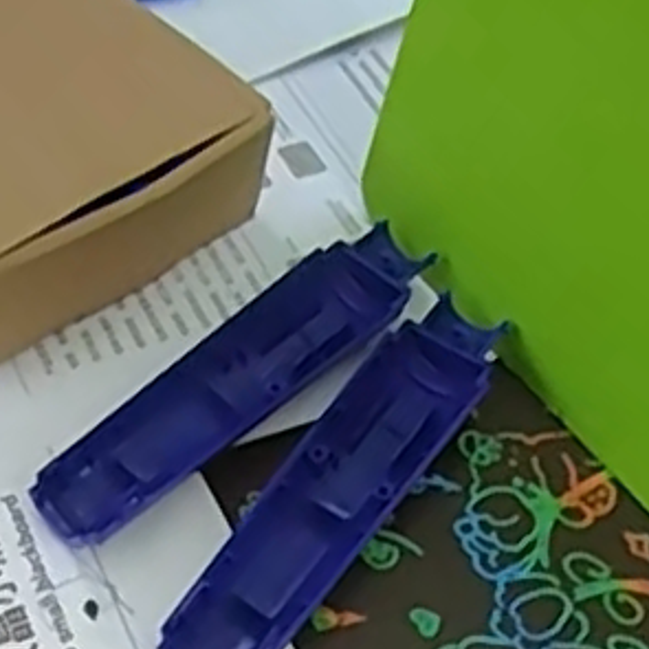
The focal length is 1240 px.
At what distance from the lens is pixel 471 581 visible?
0.390 meters

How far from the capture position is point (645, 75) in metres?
0.395

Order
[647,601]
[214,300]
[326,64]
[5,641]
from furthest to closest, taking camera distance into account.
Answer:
[326,64], [214,300], [647,601], [5,641]

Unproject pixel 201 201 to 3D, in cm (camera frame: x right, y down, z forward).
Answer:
(-4.4, -4.4, 43.8)

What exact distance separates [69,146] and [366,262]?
0.113 m

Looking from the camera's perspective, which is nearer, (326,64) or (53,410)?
(53,410)

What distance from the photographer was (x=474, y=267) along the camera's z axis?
43.7cm

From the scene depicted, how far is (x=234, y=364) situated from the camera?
1.388ft

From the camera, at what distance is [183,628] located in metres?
0.355

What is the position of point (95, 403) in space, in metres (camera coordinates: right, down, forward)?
(-0.077, 0.027, 0.410)

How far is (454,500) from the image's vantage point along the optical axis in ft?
1.342

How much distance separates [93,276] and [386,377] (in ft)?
0.349

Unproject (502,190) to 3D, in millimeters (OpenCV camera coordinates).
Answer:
(59, -45, 422)

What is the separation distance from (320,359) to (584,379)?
0.090 m

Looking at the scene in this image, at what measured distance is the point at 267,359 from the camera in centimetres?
43.2

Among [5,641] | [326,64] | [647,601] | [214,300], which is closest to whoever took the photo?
[5,641]

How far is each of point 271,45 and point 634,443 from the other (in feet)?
0.774

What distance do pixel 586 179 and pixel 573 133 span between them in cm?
1.6

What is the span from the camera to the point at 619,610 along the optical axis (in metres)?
0.389

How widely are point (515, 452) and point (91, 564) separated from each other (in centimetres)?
14.9

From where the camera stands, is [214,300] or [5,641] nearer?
[5,641]

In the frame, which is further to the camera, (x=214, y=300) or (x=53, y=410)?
(x=214, y=300)

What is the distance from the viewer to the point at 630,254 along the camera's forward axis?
1.348 feet
